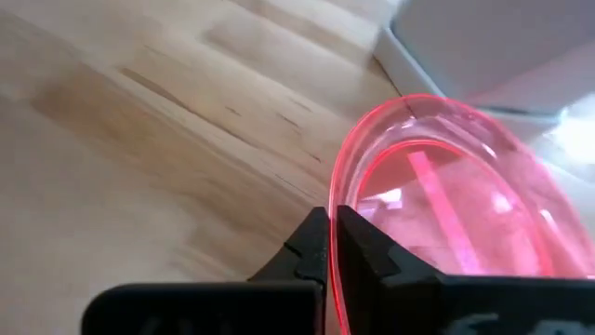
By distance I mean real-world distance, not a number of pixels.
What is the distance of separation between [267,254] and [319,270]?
84 mm

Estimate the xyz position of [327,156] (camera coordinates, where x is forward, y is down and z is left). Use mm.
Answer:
(168, -6, -14)

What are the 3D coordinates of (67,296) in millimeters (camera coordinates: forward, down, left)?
(122, 53, 97)

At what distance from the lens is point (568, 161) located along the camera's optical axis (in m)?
0.18

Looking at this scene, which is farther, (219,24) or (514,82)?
(219,24)

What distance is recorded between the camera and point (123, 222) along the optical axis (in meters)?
0.14

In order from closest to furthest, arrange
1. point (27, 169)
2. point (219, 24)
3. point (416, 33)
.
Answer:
point (27, 169), point (416, 33), point (219, 24)

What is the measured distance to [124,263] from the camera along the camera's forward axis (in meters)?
0.13

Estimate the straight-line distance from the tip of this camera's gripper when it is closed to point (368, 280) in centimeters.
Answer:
4.5

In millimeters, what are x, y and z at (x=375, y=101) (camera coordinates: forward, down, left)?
(189, -41, -45)

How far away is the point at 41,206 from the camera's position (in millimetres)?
136

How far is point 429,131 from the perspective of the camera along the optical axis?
15.6 cm

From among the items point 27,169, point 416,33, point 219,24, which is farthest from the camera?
point 219,24

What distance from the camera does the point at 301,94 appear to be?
0.18 metres

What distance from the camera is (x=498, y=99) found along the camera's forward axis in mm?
159

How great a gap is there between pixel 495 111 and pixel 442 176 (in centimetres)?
5.0

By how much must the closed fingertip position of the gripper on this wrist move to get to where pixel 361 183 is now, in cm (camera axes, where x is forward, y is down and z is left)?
(2.9, -1.1, -1.6)

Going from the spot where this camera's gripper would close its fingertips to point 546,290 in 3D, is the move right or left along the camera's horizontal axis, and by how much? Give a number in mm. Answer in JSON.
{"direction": "right", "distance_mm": 18}

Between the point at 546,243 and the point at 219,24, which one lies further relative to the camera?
the point at 219,24

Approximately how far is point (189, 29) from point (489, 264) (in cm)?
22.1

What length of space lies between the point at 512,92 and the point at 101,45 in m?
0.23

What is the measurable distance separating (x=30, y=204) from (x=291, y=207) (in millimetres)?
120

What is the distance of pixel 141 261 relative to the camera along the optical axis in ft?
0.43

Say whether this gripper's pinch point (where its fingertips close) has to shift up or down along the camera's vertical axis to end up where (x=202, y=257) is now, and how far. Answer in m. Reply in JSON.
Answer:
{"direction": "down", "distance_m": 0.022}

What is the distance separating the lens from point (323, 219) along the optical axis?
0.09m

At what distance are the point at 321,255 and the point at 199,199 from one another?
0.10 m
